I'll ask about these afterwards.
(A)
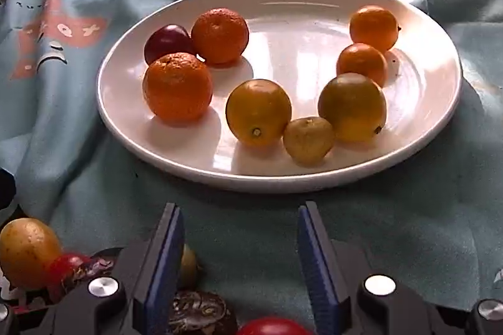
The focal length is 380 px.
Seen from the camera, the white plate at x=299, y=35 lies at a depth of 0.320 meters.
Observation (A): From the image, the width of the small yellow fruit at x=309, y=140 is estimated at 0.026 meters.
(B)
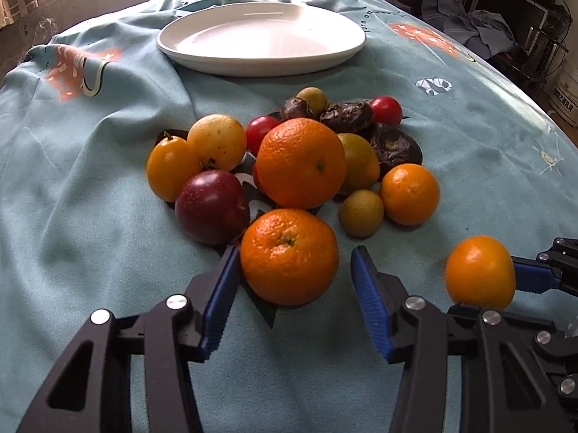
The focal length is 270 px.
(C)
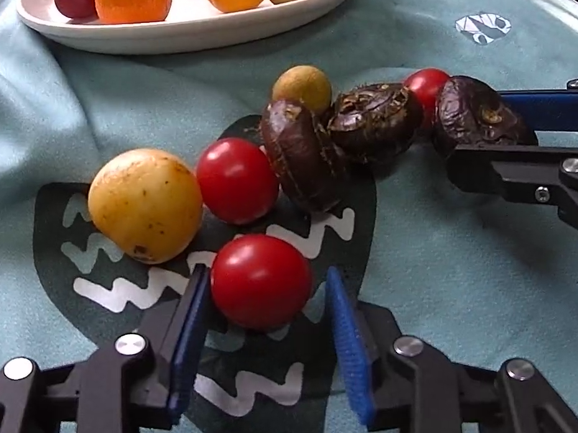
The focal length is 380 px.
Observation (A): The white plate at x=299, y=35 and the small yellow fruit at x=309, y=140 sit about 0.149 meters from each other.
